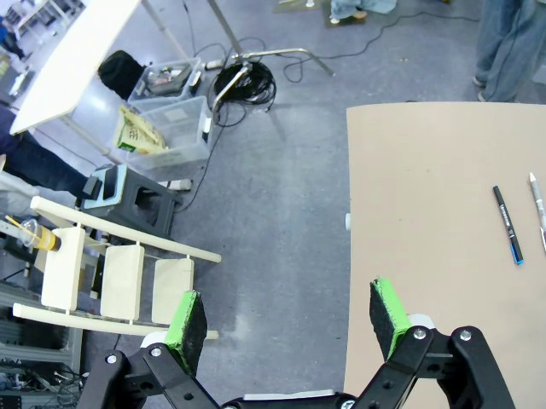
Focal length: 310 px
Prompt: How far back from the lens is the silver pen at (539, 202)?
A. 0.1 m B. 0.6 m C. 0.2 m D. 0.4 m
Response: D

Prompt: what's the real distance the pale wooden chair at (110, 273) to the spot at pixel (46, 27)
A. 11.8 m B. 5.8 m C. 23.9 m
Response: B

Prompt: what's the real distance the desk at (444, 282) to the spot at pixel (265, 213)
A. 0.5 m B. 1.2 m
Response: B

Prompt: What distance separates the pale wooden chair at (110, 273) from the camera?
A. 1.2 m B. 1.9 m
Response: A

Prompt: The desk at (444, 282) closer than the spot at pixel (314, 308)?
A. Yes B. No
Response: A

Prompt: If I'm looking through this camera, how far away is the spot at pixel (46, 27)?
A. 3.9 m B. 1.9 m
Response: A

Prompt: closer one? the spot at pixel (55, 280) / the spot at pixel (265, 213)
A. the spot at pixel (265, 213) B. the spot at pixel (55, 280)
Response: B

